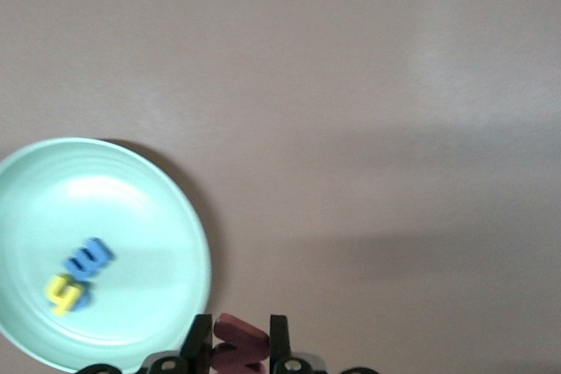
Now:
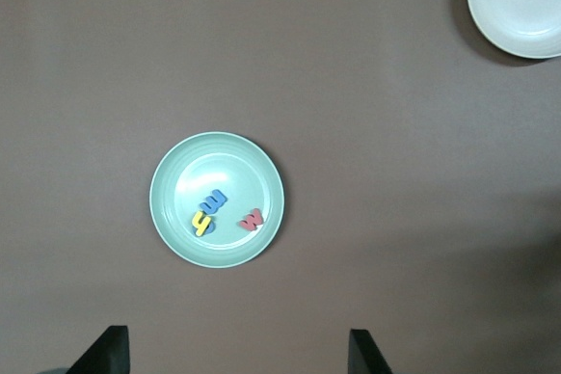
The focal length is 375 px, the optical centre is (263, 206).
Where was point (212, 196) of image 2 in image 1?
[86, 248]
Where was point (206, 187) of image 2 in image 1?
[75, 232]
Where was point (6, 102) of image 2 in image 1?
out of view
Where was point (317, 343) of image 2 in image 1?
out of view
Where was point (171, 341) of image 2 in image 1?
out of view
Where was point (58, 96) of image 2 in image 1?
out of view
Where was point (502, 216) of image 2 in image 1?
out of view
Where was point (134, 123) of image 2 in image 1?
out of view
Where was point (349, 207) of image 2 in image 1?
[328, 288]
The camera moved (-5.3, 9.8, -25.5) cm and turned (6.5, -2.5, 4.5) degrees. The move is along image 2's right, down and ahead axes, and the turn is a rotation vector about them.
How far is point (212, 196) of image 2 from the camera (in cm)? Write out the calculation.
Same point in image 1: (86, 248)
Lens distortion: small
Without the rotation = (86, 248) rotated by (-6.5, 2.5, -4.5) degrees = (108, 304)
Parallax in y = 304 - 196 = 108 px
Pixels from centre = 304 - 206 = 98 px
Depth = (focal length · move down - pixels from centre · move ahead) / parallax = (375 · 9.8 - 98 · (-25.5)) / 108 = (3675 - (-2499)) / 108 = 6174 / 108 = 57.2 cm
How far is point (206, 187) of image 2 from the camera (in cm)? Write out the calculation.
Same point in image 1: (75, 232)
Lens distortion: small
Without the rotation = (75, 232) rotated by (-6.5, 2.5, -4.5) degrees = (96, 288)
Parallax in x = 96 - 206 = -110 px
Pixels from centre = 96 - 263 = -167 px
Depth = (focal length · move right - pixels from centre · move ahead) / parallax = (375 · (-5.3) - (-167) · (-25.5)) / (-110) = (-1987.5 - 4258.5) / (-110) = -6246 / (-110) = 56.8 cm
